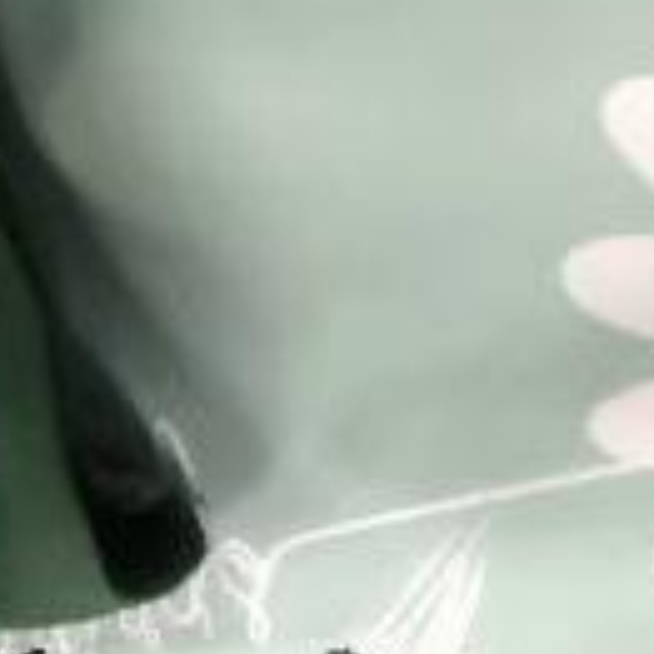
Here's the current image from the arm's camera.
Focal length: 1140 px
Prompt: Checking: how far is the spot at pixel <646, 371> from my camera right now (m)? Digits only.
Response: 0.168

Prompt: How far does the camera sit from the spot at pixel <546, 506> (m)? Digits only.
Response: 0.182

Prompt: From the camera, how far is the spot at pixel <351, 396> (m)? Digits only.
Response: 0.190

Prompt: Which of the spot at pixel <187, 536> and the spot at pixel <601, 112> is the camera farther from?
Response: spot at pixel <187, 536>

Prompt: So how far away from us is the spot at pixel <611, 12> in this picture (m)? Digits only.
Response: 0.151

Prompt: Depth reading at the spot at pixel <327, 252> (m)? Digits only.
Response: 0.182

